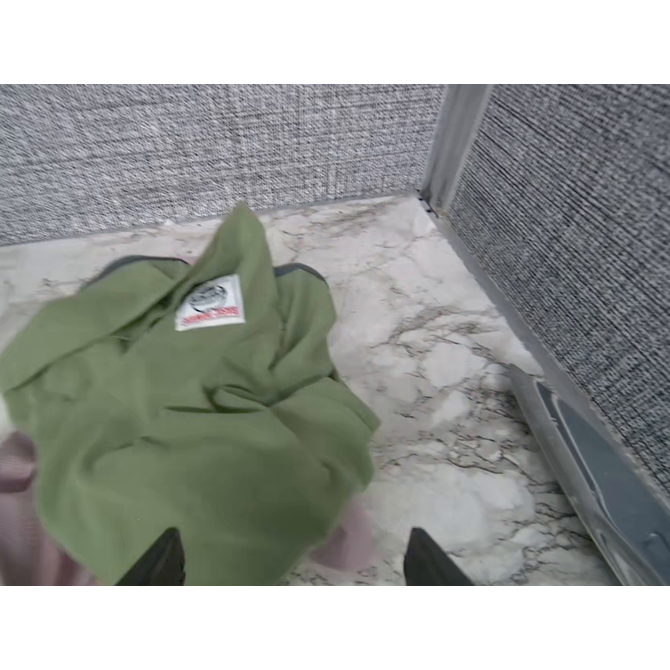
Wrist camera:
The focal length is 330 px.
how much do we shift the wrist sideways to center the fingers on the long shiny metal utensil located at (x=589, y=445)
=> right 20.2 cm
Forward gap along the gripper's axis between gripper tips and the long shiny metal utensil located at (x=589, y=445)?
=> approx. 11.0 cm
